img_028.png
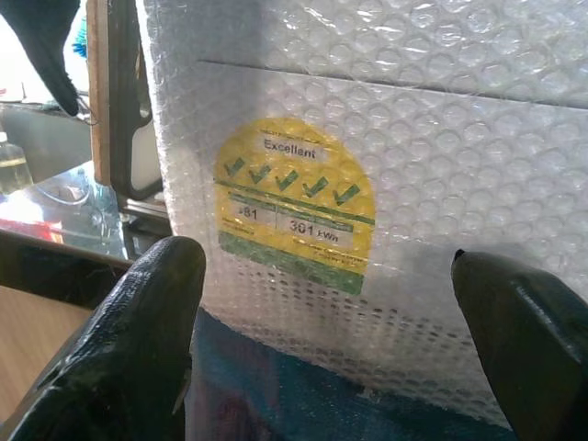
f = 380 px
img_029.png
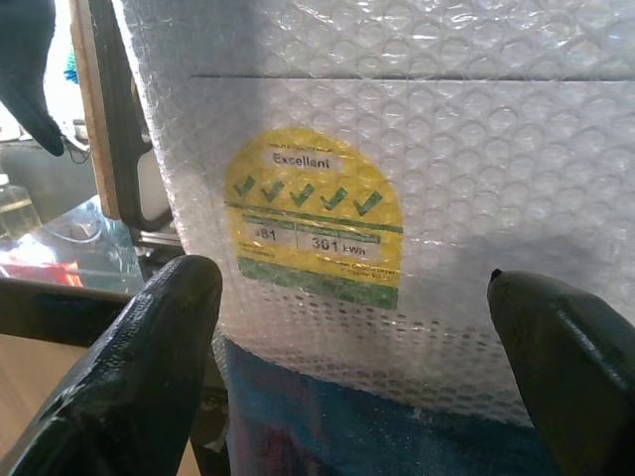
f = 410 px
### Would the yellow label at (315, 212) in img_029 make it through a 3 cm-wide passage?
No.

